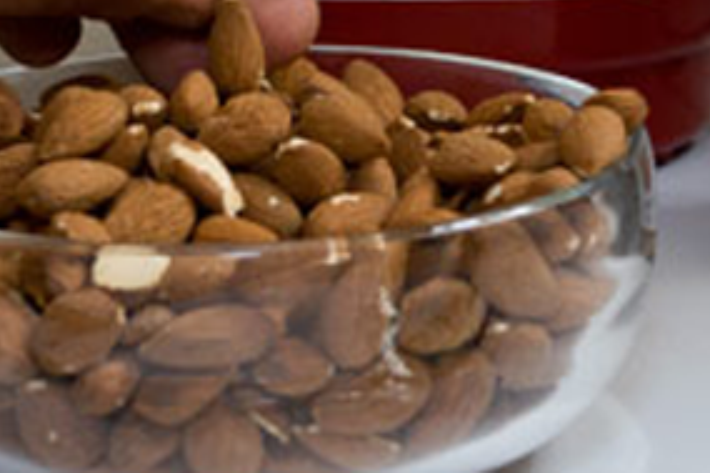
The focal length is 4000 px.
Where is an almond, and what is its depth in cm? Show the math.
Pixel: (211, 339)
Edge pixels: (138, 351), (273, 329)
Span in the image = sqrt((273 - 138)^2 + (351 - 329)^2) = 137 px
Physical span: about 2.3 cm
Depth = focal length * physical span / span in the image = 4000 * 2.3 / 137 = 67.2 cm
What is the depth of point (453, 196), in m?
0.736
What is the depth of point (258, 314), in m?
0.682
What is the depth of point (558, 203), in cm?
70.5
